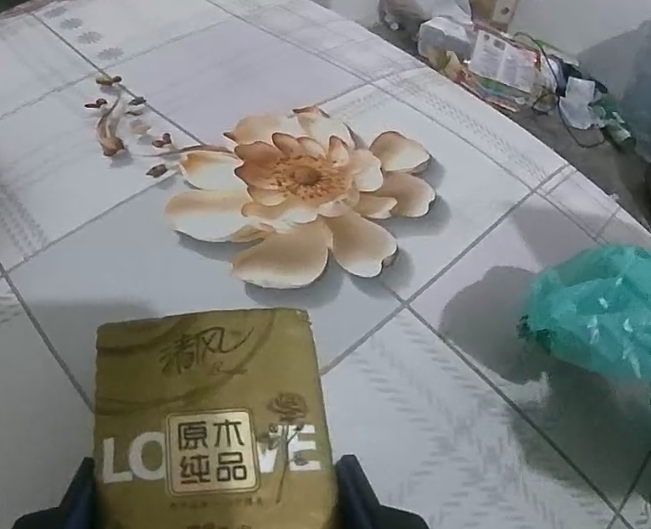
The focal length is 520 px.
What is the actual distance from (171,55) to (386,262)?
0.555 ft

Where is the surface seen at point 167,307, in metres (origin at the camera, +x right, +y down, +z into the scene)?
(-0.049, 0.013, 0.158)

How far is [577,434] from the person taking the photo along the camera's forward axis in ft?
0.486

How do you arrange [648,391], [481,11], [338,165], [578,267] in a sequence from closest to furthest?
[578,267] < [648,391] < [338,165] < [481,11]

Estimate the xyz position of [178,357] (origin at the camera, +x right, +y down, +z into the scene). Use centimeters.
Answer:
(-3.3, 2.1, 11.3)

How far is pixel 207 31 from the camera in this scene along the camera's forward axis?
0.278 metres

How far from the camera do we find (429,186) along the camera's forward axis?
211mm

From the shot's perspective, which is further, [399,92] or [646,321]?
[399,92]

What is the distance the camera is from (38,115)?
217 mm

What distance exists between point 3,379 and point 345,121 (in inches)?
6.93

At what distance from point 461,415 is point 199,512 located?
0.086 meters

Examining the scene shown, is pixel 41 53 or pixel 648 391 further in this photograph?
pixel 41 53

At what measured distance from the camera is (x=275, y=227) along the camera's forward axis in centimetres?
18.5

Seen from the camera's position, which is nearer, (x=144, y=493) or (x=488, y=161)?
(x=144, y=493)

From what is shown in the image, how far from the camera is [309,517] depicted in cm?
9.7

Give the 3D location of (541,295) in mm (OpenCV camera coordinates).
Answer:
(61, 7, 139)

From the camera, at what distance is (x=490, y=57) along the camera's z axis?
117.6 centimetres

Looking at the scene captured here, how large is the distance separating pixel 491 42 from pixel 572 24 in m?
0.415

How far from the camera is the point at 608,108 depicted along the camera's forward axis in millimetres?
1224

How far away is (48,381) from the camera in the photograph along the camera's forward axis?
0.445 feet

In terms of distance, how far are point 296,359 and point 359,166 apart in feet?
0.374

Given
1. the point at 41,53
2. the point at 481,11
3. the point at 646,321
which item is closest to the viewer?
the point at 646,321

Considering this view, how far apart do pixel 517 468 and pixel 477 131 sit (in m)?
0.165
